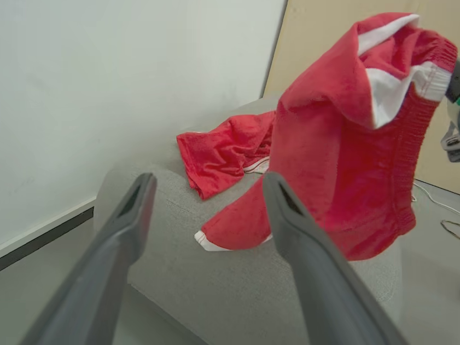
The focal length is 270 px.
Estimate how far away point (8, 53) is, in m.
0.484
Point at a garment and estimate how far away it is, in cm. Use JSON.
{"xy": [355, 108], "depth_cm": 15.0}
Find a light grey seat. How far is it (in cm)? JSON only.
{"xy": [224, 292], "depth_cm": 40.8}
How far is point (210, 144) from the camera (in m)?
0.473
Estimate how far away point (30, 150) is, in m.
0.592
